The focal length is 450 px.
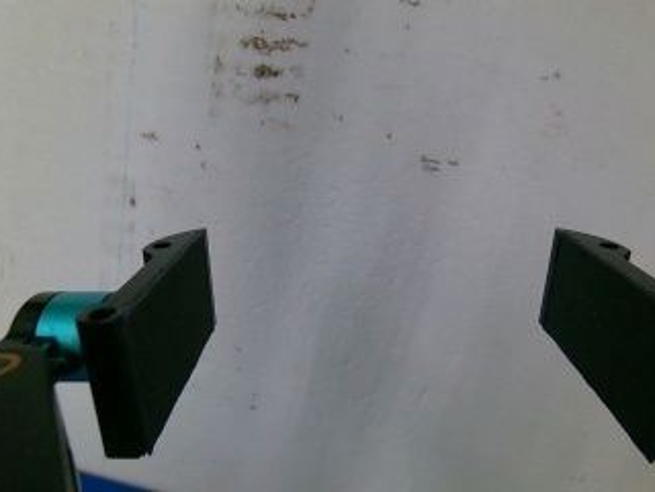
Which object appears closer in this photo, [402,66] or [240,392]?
[402,66]

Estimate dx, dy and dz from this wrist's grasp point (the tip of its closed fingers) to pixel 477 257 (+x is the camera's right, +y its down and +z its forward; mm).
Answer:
(53, -3, 80)

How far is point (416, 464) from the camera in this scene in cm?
21.5

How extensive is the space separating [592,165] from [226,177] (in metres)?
0.157

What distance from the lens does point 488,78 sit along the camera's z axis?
0.589 feet

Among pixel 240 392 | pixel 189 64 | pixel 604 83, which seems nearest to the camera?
pixel 604 83

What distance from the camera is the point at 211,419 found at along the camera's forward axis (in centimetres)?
22.5

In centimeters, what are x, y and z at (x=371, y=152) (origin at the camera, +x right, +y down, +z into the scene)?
(1.9, -4.0, 19.1)

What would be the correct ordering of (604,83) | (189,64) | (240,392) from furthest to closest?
(240,392) → (189,64) → (604,83)

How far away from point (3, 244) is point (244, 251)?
125mm

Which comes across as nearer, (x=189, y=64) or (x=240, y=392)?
(x=189, y=64)

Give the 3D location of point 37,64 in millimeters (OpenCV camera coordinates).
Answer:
(-132, -83, 205)

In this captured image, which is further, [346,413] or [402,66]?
[346,413]

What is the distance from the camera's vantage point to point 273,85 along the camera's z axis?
0.192 m

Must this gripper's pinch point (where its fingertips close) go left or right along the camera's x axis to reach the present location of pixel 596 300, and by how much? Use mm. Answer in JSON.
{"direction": "right", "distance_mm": 41}

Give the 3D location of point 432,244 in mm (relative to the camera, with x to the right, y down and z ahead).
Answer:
(47, 0, 195)

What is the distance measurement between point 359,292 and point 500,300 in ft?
0.206

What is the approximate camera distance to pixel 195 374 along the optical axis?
0.727ft

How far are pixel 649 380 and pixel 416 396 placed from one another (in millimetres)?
145

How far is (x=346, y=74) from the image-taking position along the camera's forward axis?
18.7 centimetres

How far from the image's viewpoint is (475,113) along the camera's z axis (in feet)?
0.599

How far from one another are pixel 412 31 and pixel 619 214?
115 mm

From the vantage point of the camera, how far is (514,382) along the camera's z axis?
0.201 meters

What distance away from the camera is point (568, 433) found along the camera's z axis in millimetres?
202

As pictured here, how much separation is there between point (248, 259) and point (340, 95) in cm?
8.4

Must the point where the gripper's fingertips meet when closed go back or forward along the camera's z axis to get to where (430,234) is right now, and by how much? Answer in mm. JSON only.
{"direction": "forward", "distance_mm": 81}

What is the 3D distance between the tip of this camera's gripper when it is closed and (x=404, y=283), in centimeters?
9.0
